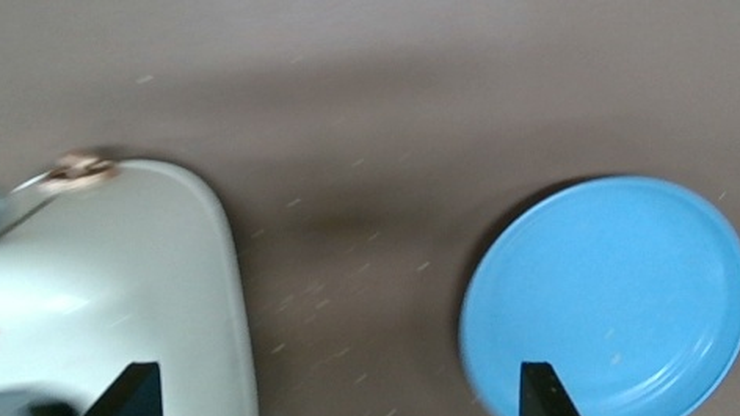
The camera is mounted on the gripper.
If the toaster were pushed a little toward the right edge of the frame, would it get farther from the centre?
no
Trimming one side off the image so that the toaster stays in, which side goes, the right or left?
right
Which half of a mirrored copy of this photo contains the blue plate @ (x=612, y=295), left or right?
left
